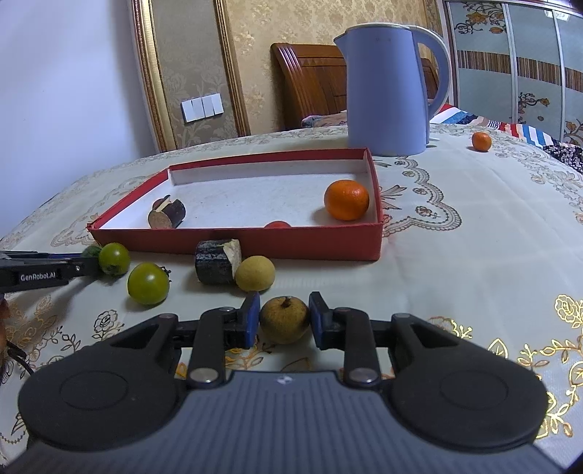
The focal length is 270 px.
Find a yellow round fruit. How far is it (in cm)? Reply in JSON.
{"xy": [254, 278], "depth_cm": 18.8}
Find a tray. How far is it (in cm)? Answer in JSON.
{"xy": [254, 244], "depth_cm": 21.5}
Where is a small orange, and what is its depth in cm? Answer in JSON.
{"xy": [481, 141], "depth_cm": 39.8}
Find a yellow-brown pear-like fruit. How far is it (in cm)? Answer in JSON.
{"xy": [285, 319], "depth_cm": 12.4}
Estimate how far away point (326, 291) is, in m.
0.185
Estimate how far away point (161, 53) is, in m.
0.825
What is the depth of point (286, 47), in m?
1.124
